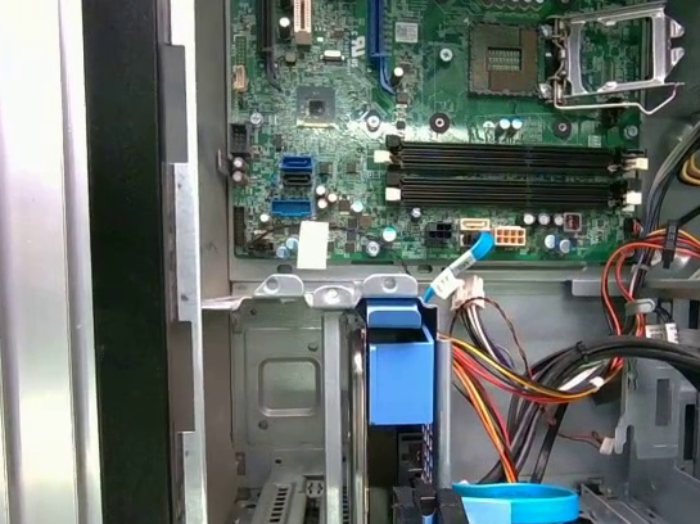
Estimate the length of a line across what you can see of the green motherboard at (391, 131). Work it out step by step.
True size ≈ 24.2 cm
Endpoints: (230, 131), (637, 131)
Size in pixels = 637 - 230 = 407 px
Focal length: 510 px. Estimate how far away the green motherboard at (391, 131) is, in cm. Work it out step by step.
Distance = focal length · true size / size in pixels = 510 · 24.2 / 407 = 30.3 cm
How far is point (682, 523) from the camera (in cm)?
27.9
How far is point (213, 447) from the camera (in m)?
0.252
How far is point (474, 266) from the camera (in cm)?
31.4
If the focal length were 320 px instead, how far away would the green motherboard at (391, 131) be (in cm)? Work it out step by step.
Distance = focal length · true size / size in pixels = 320 · 24.2 / 407 = 19.0 cm
